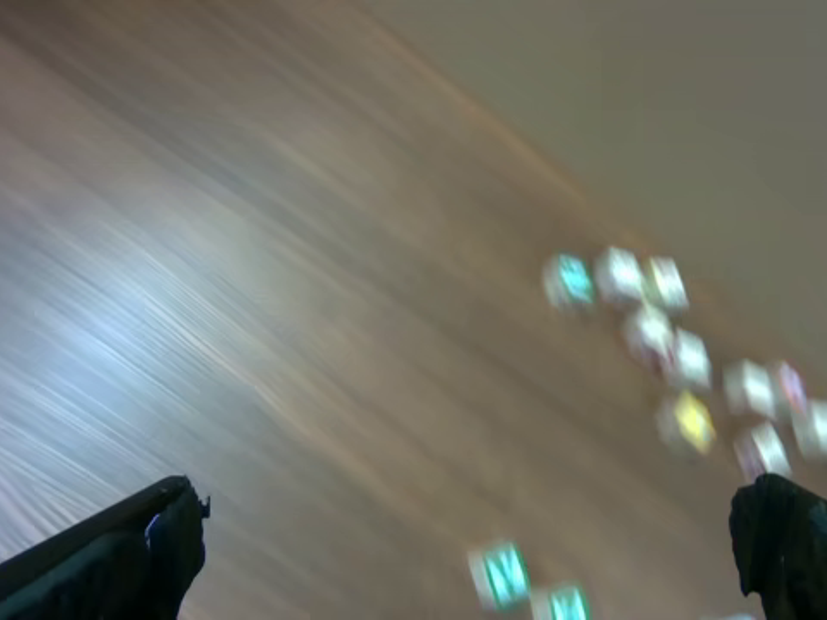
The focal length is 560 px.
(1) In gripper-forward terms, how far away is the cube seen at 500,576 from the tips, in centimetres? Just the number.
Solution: 21.9
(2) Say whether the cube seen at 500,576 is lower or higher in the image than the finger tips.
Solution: lower
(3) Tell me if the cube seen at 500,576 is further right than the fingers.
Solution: yep
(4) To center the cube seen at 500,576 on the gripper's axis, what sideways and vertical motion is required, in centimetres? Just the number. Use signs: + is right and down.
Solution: [1.8, 29.1]
